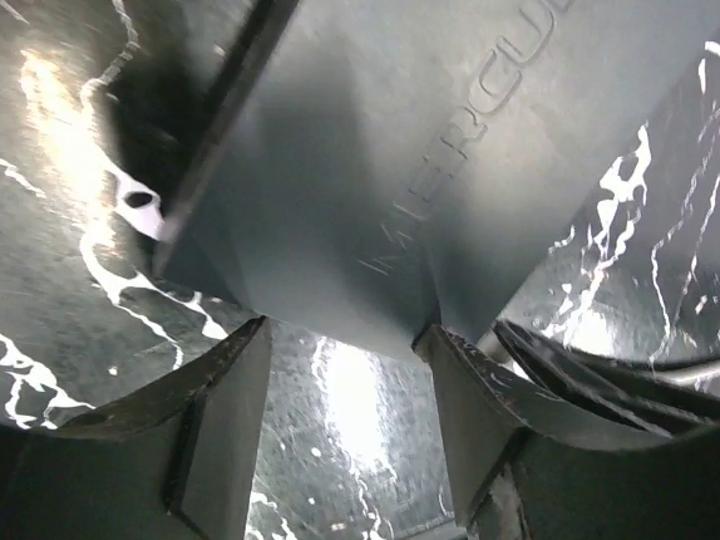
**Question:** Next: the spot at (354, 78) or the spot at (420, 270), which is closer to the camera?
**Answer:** The spot at (354, 78).

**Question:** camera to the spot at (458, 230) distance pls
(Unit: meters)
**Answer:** About 0.134 metres.

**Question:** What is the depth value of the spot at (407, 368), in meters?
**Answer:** About 0.190 metres.

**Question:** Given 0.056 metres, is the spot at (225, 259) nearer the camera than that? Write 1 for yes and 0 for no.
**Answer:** 0

